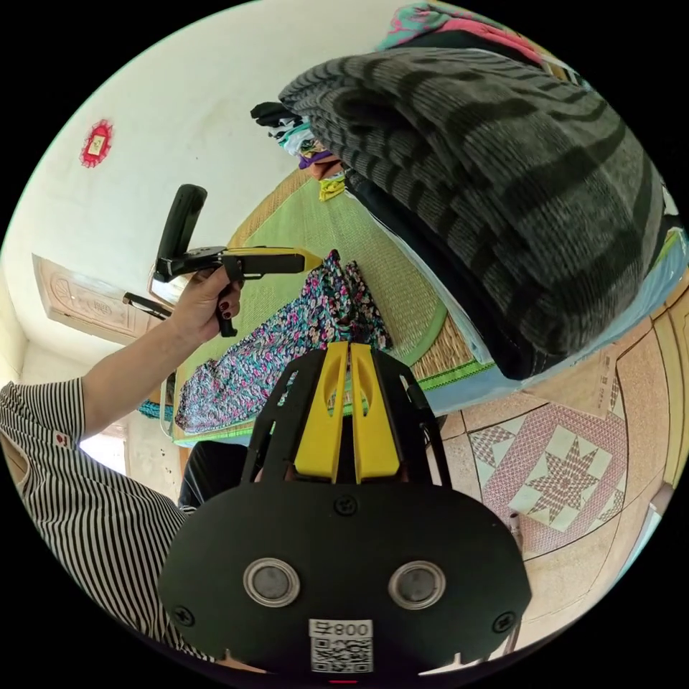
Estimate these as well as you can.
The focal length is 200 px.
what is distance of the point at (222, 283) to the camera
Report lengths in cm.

19.1 cm

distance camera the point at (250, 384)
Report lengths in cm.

36.7 cm

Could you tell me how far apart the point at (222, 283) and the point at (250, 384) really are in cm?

22.8 cm

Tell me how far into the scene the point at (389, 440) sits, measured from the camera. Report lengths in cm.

6.8 cm

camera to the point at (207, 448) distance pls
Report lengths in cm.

49.5 cm

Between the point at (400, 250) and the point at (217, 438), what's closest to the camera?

the point at (400, 250)

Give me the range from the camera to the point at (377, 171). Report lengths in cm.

9.5 cm

